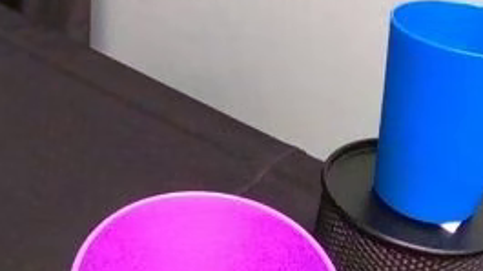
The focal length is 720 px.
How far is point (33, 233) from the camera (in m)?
0.429
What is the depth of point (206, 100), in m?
0.973
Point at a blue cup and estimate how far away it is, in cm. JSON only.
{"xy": [467, 62], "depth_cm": 26.2}
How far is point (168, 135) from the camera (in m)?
0.535
